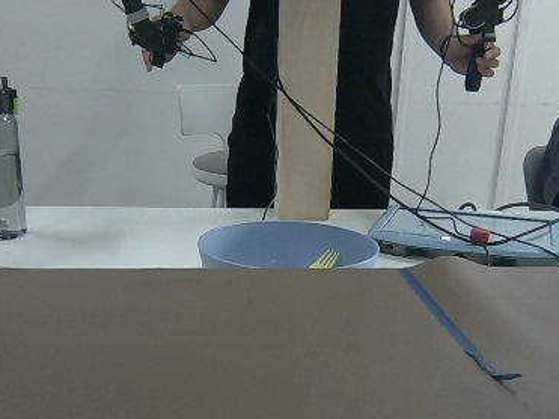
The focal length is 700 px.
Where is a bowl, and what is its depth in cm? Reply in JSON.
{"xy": [264, 243], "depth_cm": 82.9}
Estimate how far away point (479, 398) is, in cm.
43.8
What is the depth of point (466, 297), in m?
0.603
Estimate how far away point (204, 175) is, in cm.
190.8
